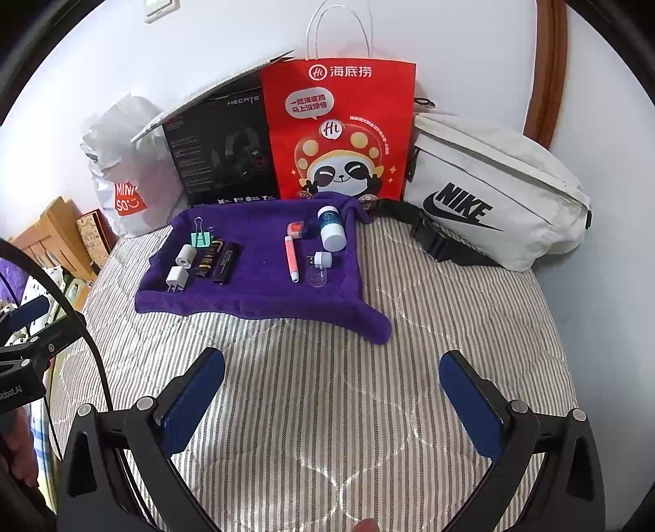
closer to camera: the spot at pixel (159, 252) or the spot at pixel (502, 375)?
The nearer one is the spot at pixel (502, 375).
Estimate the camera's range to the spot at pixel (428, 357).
Depth: 27.8 centimetres.
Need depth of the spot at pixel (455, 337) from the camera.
The camera is 29.1 centimetres from the spot at pixel (455, 337).
